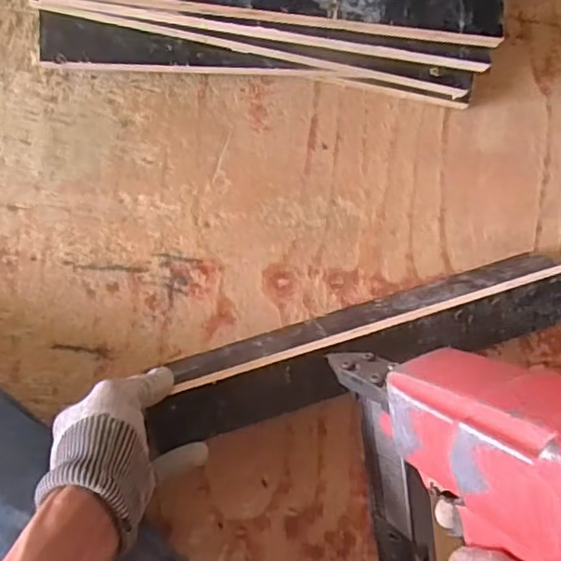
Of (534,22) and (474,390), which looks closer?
(474,390)

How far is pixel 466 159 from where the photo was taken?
1.842ft

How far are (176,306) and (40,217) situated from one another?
140 millimetres

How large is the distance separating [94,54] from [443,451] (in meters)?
0.401

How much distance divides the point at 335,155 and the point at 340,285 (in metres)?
0.119

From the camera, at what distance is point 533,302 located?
1.663ft

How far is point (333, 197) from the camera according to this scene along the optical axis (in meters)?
0.535

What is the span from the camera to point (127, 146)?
1.645 ft

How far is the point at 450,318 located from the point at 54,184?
355mm

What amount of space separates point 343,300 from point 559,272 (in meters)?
0.182

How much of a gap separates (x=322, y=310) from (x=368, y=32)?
238 millimetres

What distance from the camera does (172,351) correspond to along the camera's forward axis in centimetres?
49.9

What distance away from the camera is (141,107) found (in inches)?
19.95

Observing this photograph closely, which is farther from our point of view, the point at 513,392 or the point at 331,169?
the point at 331,169

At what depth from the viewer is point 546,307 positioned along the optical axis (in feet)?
1.676

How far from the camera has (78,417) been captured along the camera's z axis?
381mm

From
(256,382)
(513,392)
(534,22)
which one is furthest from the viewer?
(534,22)

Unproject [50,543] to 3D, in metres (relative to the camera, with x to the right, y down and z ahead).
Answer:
(-0.129, 0.148, 0.316)

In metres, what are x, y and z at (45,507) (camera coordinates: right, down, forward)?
(-0.138, 0.133, 0.328)

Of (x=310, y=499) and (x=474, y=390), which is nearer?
(x=474, y=390)

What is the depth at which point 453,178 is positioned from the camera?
557 mm

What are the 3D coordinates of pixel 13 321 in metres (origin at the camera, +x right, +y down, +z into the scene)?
(-0.228, 0.035, 0.477)

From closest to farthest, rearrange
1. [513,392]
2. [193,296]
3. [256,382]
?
[513,392] < [256,382] < [193,296]
